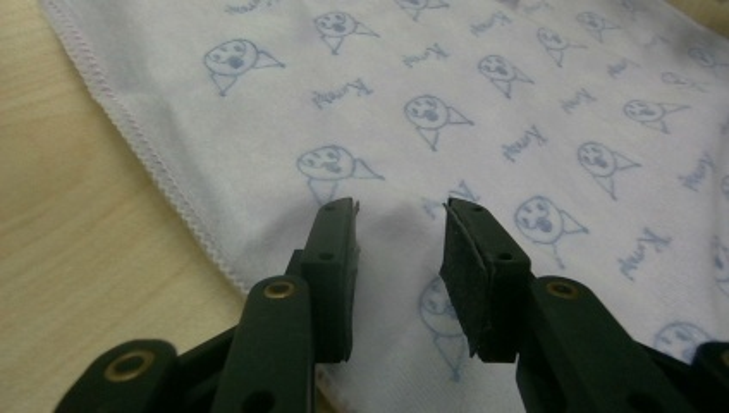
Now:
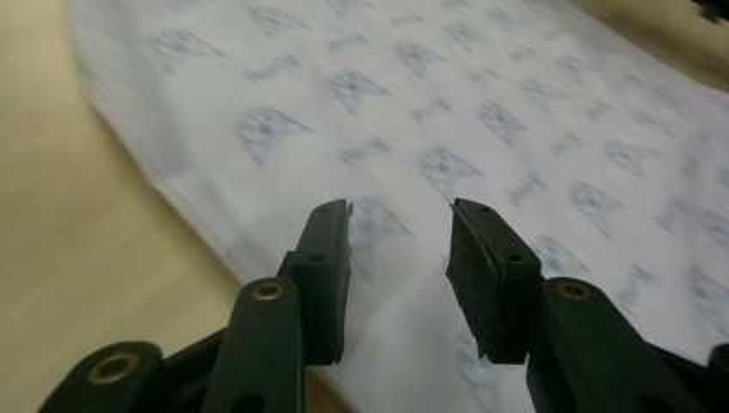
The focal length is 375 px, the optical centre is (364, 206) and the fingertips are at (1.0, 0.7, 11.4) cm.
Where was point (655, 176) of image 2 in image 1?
[685, 134]
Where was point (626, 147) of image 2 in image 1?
[649, 105]
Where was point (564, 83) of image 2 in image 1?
[582, 38]
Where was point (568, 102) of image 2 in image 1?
[584, 57]
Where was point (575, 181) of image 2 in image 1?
[583, 138]
